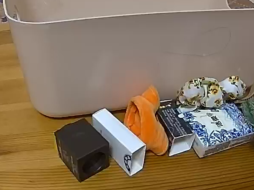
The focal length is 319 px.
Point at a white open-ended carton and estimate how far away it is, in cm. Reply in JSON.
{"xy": [119, 140], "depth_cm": 27.1}
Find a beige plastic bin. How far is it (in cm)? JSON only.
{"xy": [141, 31], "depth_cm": 25.8}
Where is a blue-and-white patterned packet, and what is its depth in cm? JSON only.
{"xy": [220, 129], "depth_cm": 28.8}
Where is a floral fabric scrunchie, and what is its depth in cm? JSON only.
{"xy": [211, 90], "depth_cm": 29.0}
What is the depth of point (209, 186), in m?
0.27
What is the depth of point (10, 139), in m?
0.32
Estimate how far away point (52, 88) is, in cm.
29.5
